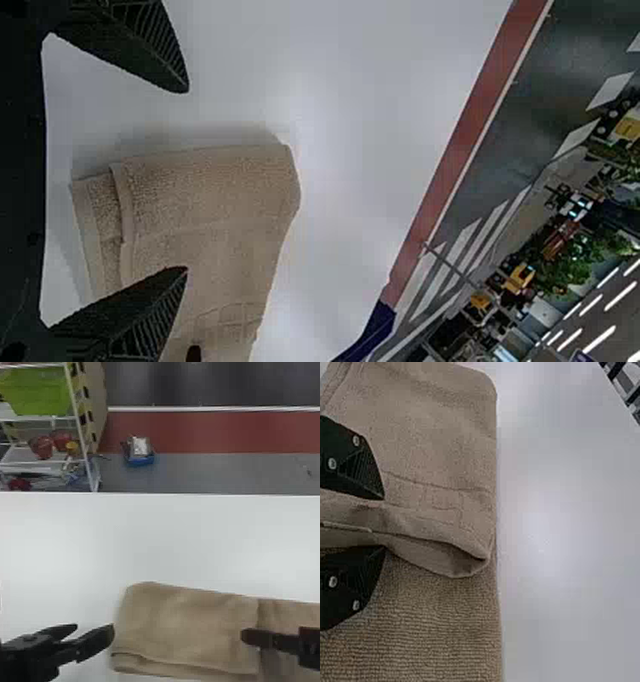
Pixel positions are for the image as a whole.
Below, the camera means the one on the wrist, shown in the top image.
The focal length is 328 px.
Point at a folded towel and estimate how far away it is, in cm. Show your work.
Location: (218, 196)
Edges: (85, 265), (279, 250)
Size in pixels = √((279 − 85)² + (265 − 250)²) = 195 px
Real size ≈ 17.2 cm
Distance from the camera = focal length × real size / size in pixels = 328 × 17.2 / 195 = 28.9 cm
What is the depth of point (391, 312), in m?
2.207
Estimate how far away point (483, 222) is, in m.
4.730
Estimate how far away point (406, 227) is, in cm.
64.3
